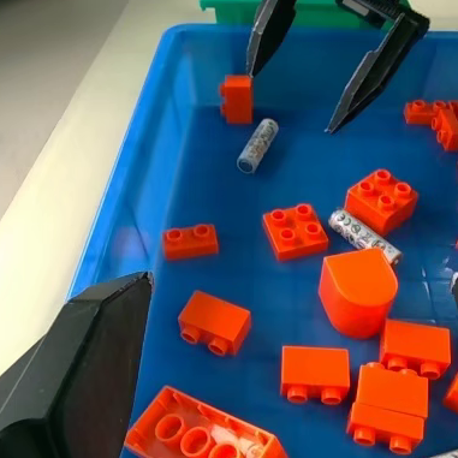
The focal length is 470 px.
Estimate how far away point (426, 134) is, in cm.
33.1
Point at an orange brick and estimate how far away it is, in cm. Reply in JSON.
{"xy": [315, 372], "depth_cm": 20.2}
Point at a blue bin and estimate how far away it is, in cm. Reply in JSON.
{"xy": [176, 178], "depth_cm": 29.8}
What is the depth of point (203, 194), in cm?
29.0
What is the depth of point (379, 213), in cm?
25.9
